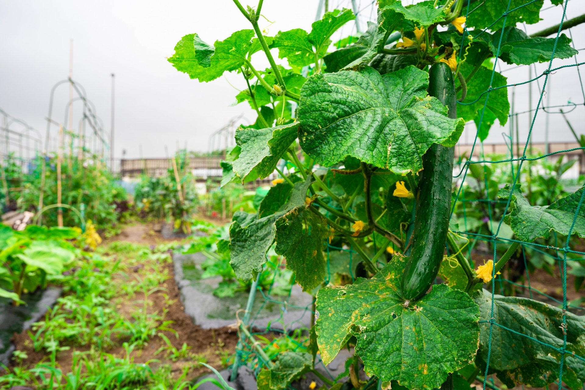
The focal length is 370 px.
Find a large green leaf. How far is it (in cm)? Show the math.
Pixel: (372, 118)
Edge pixels: (298, 114), (462, 123)
Apparent size = sqrt((462 - 298)**2 + (123 - 114)**2) = 164 px
Actual size ~ 16.7 cm
Depth = focal length * actual size / apparent size = 370 * 16.7 / 164 = 37.7 cm
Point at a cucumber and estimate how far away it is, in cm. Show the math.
Pixel: (432, 199)
Edge pixels: (418, 297), (448, 66)
Apparent size = sqrt((448 - 418)**2 + (297 - 66)**2) = 233 px
Actual size ~ 25.4 cm
Depth = focal length * actual size / apparent size = 370 * 25.4 / 233 = 40.3 cm
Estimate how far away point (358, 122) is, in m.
0.377
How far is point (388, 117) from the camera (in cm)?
38.2
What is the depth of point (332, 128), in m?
0.377
